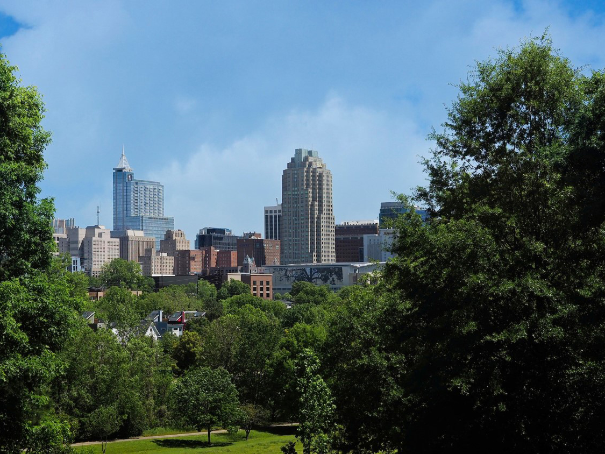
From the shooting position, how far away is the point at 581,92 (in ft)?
65.0

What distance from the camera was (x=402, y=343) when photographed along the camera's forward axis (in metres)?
22.5

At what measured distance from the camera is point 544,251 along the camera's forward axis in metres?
19.5

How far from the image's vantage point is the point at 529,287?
17.6 meters

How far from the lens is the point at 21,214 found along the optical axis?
64.5 feet

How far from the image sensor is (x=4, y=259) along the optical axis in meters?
20.7

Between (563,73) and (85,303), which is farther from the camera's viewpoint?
(85,303)

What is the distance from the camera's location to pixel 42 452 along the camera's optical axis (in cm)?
2224

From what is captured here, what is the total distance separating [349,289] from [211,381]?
1489 centimetres

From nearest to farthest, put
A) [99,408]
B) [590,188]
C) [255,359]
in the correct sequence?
1. [590,188]
2. [99,408]
3. [255,359]

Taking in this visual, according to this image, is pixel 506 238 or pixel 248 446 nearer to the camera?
pixel 506 238

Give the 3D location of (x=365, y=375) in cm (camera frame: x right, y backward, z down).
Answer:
(253, -2738, 592)

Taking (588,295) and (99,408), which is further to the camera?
(99,408)

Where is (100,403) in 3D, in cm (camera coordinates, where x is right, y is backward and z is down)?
(-1522, -5151, 1334)

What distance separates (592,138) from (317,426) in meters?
11.9

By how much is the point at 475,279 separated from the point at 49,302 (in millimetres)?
11836

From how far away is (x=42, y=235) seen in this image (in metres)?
20.7

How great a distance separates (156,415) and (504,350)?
2222 inches

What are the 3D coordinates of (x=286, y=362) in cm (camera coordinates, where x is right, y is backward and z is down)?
(-151, -6648, 1311)

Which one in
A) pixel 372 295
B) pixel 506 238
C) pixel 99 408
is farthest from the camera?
pixel 99 408

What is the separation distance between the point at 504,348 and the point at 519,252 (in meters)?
2.64

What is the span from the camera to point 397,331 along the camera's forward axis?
2208 centimetres

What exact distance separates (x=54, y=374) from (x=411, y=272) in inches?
429
